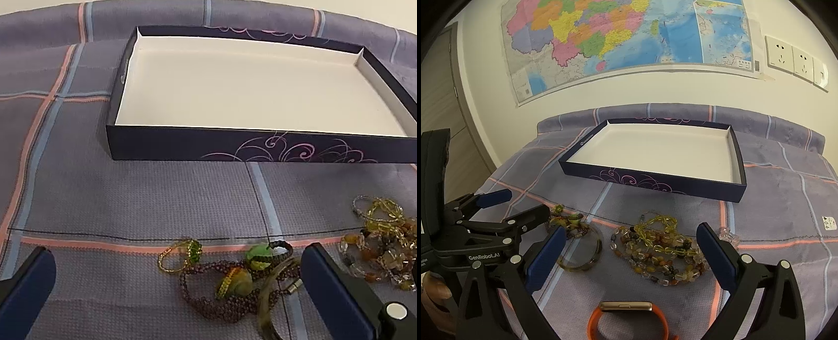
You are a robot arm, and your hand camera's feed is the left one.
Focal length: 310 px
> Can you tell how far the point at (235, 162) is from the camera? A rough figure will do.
Somewhere near 0.22 meters.
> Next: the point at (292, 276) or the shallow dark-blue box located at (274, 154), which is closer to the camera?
The point at (292, 276) is closer.
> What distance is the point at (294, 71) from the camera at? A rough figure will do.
It's 0.33 meters away.
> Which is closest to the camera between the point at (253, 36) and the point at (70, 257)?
The point at (70, 257), I think.
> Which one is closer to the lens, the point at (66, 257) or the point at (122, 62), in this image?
It's the point at (66, 257).
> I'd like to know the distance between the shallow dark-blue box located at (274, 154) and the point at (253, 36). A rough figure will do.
They're about 0.18 meters apart.
